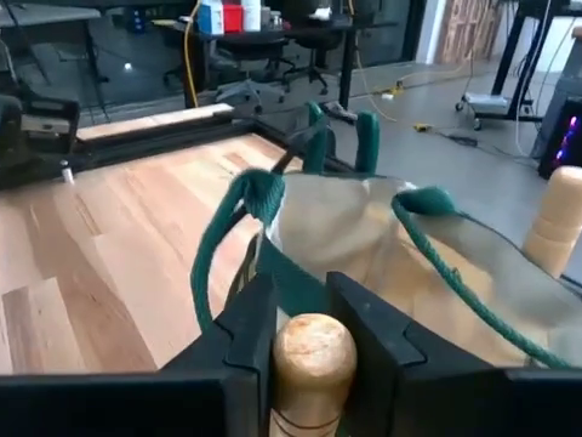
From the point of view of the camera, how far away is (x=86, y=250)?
15.07 inches

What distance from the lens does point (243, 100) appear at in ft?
11.367

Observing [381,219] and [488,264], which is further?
[381,219]

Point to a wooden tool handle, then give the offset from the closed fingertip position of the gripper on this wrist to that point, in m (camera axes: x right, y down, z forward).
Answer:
(314, 352), offset (0.000, 0.007, -0.036)

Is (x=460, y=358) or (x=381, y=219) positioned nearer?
(x=460, y=358)

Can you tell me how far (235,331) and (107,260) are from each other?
348mm

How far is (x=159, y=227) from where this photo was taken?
42.5 centimetres

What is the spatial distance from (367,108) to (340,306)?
3.623 meters

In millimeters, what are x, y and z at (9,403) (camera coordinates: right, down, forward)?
(-25, 16, 33)

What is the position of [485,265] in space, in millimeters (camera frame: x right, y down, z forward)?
(88, 21, 182)

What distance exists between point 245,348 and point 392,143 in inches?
116.04

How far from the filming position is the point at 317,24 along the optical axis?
2.649 meters

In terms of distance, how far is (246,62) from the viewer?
3484 millimetres

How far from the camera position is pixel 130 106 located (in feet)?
10.835

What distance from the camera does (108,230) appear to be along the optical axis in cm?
41.5

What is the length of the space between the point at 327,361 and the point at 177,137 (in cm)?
59.0

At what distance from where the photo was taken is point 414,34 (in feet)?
15.980

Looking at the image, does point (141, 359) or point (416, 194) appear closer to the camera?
point (416, 194)
